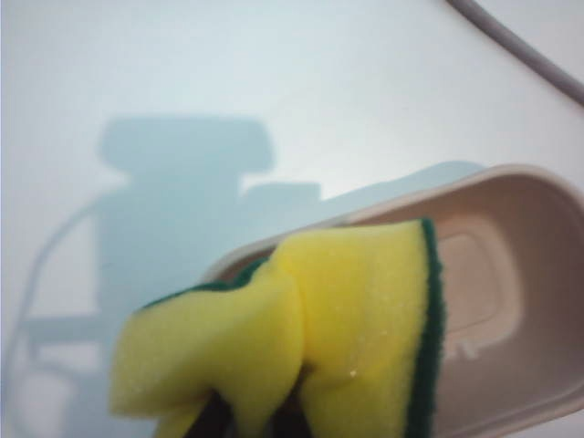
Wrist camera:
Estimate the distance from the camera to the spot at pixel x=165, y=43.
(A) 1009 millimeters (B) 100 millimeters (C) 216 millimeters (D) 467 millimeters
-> C
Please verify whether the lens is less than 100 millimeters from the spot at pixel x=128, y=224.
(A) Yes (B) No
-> B
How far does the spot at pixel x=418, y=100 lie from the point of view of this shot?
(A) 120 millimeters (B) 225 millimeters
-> B
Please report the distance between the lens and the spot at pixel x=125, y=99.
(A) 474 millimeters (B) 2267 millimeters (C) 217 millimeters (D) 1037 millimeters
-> C
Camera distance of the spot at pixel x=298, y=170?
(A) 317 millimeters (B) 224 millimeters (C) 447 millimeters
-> B
